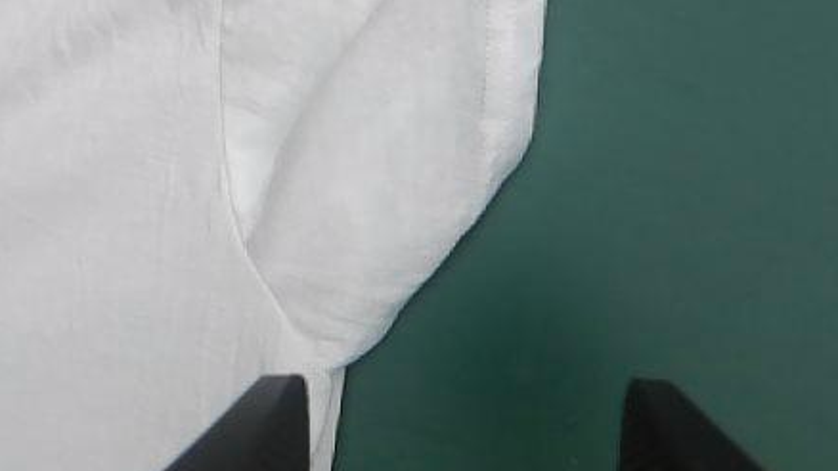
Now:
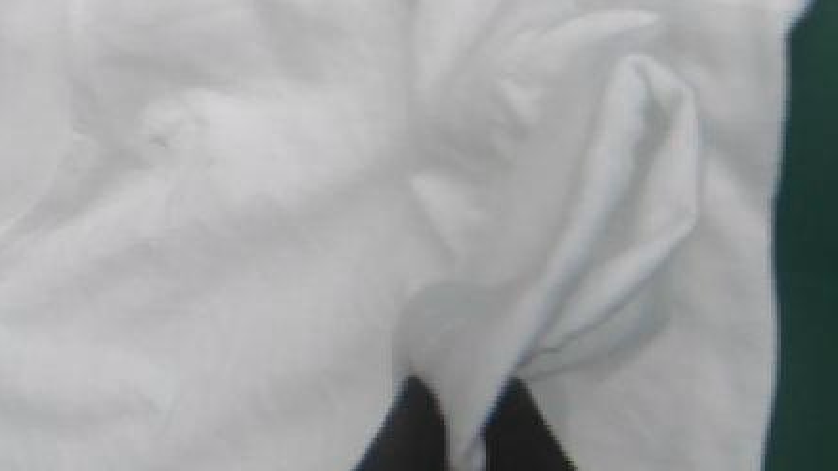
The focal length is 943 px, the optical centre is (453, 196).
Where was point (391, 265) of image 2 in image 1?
out of view
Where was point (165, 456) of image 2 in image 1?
out of view
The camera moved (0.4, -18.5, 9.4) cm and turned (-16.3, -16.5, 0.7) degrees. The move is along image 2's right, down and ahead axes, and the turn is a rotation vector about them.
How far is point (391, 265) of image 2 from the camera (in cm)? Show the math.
In image 1: out of view, so can't triangulate
Depth ≈ 19.6 cm
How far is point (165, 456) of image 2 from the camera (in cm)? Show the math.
In image 1: out of view, so can't triangulate
Depth ≈ 23.0 cm
